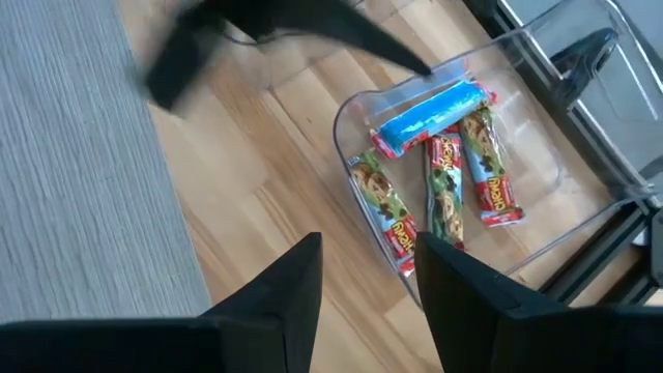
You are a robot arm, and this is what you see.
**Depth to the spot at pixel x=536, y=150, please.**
I'd say 36.1 centimetres.

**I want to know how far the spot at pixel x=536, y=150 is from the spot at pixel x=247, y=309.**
roughly 38.3 centimetres

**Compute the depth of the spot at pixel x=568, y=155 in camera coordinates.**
Close to 36.5 centimetres.

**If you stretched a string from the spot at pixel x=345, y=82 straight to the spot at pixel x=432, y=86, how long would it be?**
9.2 centimetres or so.

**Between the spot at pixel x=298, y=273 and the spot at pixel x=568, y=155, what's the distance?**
Roughly 39.3 centimetres in a straight line.

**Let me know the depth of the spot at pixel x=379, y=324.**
Roughly 32.2 centimetres from the viewpoint.

